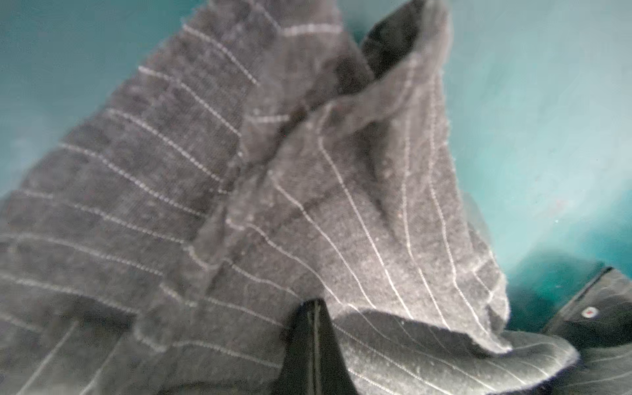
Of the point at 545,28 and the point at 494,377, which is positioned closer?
the point at 545,28

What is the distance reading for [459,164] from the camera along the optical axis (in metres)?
0.09

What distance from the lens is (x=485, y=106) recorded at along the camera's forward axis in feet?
0.26

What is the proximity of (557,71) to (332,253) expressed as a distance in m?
0.10

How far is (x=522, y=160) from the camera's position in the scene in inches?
3.78

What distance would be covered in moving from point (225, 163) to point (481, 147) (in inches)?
3.70

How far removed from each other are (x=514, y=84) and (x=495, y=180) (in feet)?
0.12

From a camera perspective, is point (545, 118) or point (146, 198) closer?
point (146, 198)

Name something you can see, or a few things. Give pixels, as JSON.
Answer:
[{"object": "cloth", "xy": [273, 205]}]

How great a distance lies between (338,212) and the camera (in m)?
0.08

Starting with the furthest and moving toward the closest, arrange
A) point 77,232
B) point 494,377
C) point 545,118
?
point 494,377, point 545,118, point 77,232

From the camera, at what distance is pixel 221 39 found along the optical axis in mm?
55

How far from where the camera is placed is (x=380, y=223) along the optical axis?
8.6cm

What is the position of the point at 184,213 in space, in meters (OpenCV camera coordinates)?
(-0.040, 0.006, 0.069)

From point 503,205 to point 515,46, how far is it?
6.5cm

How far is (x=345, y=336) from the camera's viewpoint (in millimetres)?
102

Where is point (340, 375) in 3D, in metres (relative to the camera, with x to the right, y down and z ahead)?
(0.007, 0.048, 0.062)

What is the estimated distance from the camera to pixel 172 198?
0.216ft
